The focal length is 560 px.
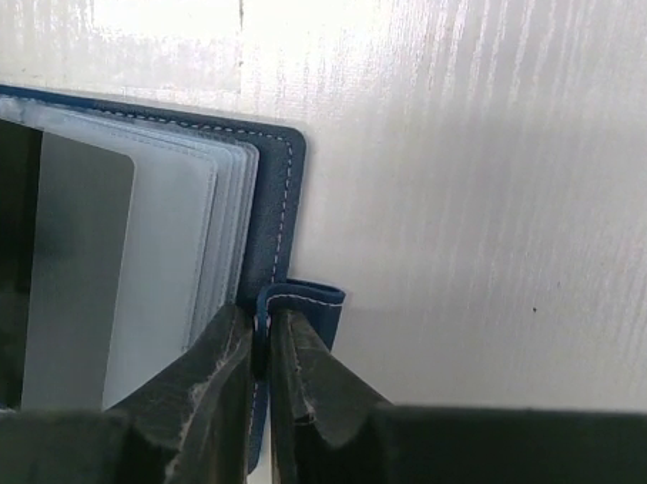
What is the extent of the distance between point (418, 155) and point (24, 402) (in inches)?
5.63

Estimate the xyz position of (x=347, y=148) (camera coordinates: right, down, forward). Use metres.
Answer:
(0.006, -0.024, 0.149)

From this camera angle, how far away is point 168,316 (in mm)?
159

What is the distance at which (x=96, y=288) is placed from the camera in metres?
0.16

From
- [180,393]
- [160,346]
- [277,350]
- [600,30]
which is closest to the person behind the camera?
[180,393]

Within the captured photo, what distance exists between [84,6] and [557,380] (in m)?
0.16

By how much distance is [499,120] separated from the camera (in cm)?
14.5

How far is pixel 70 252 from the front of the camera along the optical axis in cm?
15.7

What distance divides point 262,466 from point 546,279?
10.1 cm

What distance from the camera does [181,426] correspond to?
0.07m

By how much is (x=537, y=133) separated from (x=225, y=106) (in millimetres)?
80

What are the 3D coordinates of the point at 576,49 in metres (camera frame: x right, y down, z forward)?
(0.060, -0.046, 0.140)

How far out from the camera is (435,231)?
0.15 m

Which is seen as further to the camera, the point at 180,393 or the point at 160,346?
the point at 160,346

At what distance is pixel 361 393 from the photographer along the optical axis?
0.288ft

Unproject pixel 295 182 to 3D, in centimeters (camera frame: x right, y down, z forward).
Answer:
(-0.8, -1.6, 15.1)

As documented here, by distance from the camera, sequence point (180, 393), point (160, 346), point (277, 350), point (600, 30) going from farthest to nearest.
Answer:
1. point (160, 346)
2. point (600, 30)
3. point (277, 350)
4. point (180, 393)

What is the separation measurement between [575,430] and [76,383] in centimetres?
16.4

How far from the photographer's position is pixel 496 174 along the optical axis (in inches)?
5.82

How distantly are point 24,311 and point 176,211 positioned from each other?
0.195ft

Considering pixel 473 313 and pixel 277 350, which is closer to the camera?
pixel 277 350

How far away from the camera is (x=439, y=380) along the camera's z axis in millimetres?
161

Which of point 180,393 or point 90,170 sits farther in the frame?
point 90,170
